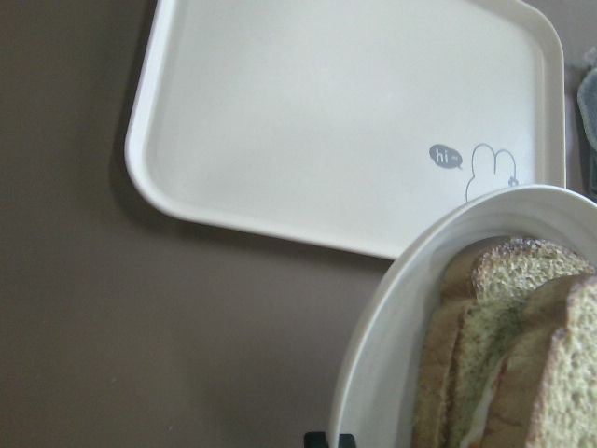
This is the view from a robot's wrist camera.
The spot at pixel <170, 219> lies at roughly 22.9 cm from the camera.
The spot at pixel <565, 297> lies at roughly 15.4 cm from the camera.
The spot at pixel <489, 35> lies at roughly 34.9 cm from the camera.
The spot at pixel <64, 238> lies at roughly 20.9 cm from the camera.
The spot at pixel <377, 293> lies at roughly 17.2 cm from the camera.
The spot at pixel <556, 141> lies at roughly 35.4 cm from the camera.
